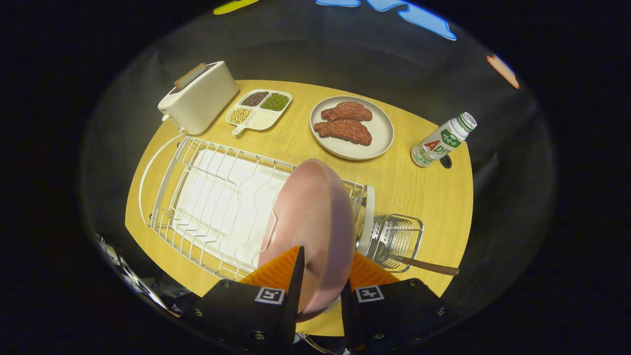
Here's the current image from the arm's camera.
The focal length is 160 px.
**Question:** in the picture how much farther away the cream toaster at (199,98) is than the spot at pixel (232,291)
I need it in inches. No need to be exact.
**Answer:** 8

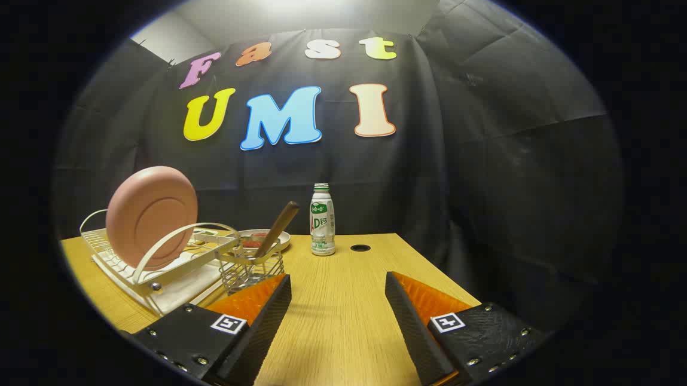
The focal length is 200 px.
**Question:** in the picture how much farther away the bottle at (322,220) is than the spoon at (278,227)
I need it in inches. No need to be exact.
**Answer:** 8

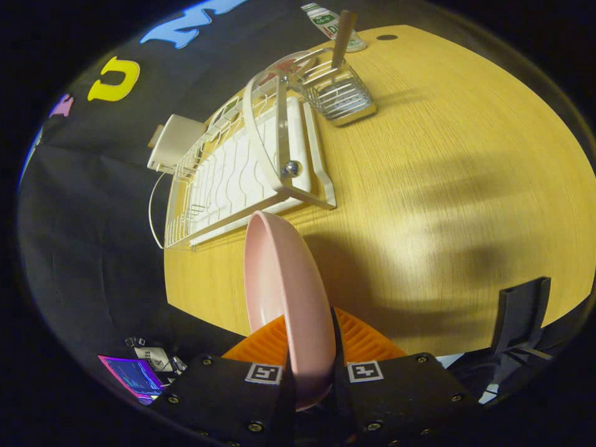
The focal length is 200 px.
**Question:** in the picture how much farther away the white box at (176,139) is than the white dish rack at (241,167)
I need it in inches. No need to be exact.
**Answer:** 6

